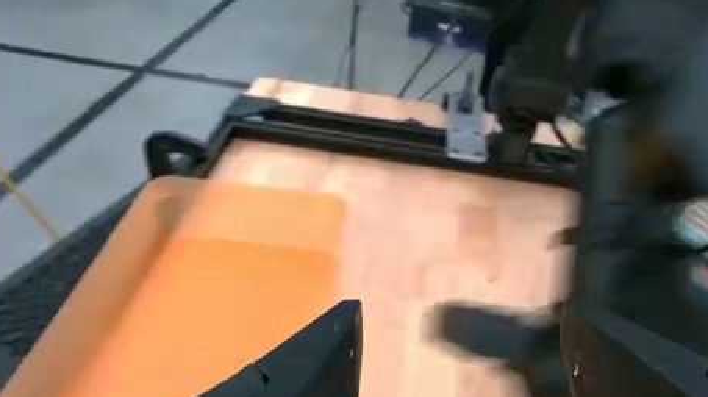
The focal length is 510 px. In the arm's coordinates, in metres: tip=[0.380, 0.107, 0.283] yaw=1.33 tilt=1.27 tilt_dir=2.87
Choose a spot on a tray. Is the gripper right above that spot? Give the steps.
Tray: pixel (177, 302)
Spot straight below the gripper: below the picture
Gap right in the picture ≈ -0.193 m
Gap up in the picture ≈ 0.242 m
Picture right, in the arm's axes = (cos(yaw), sin(yaw)) = (cos(1.33), sin(1.33)) = (0.238, 0.971)
Picture up, in the arm's axes = (-sin(yaw), cos(yaw)) = (-0.971, 0.238)
Move = gap right × picture right + gap up × picture up = -0.193 × (0.238, 0.971) + 0.242 × (-0.971, 0.238) = (-0.281, -0.130) m
New position = tip + move = (0.380, 0.107) + (-0.281, -0.130) = (0.099, -0.023) m
Length of the move = √((-0.281)² + (-0.130)²) = 0.310 m
Lined up (within 0.02 m)? 0.310 ≥ 0.02, so no
